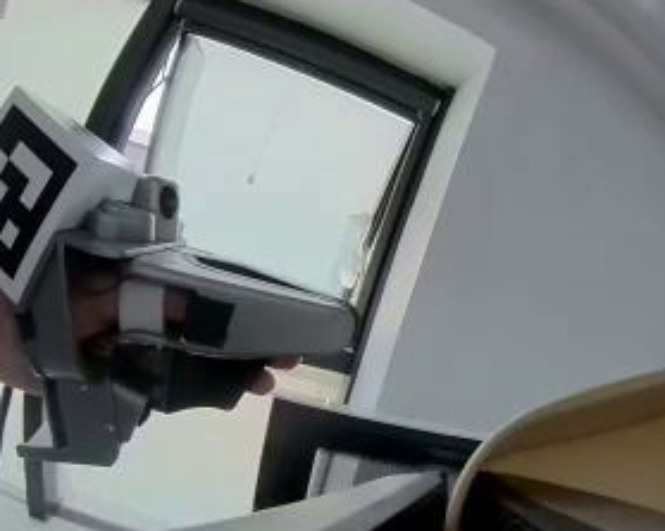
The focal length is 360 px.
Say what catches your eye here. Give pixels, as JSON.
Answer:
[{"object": "window", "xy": [263, 175]}]

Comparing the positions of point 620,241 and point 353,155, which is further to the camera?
point 353,155

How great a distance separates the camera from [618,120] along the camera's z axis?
0.841 metres

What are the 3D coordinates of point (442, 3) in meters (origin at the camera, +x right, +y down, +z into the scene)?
(0.230, -0.673, 0.790)

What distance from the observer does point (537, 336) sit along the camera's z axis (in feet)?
2.626

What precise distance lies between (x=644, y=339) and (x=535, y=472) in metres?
1.201

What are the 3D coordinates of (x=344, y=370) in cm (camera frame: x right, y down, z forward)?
(2.7, 31.1, 106.4)

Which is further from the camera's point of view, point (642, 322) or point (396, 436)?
point (642, 322)

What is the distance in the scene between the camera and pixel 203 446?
112.3cm

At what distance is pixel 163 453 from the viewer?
43.89 inches

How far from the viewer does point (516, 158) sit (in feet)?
2.638

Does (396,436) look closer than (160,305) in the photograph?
No

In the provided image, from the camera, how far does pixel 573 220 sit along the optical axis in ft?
2.684

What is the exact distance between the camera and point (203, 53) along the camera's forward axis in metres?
1.154

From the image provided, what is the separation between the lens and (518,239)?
0.801m

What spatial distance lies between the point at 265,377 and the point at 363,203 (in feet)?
3.344

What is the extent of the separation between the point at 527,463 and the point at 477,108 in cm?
88.4

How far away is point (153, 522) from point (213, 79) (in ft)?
4.832
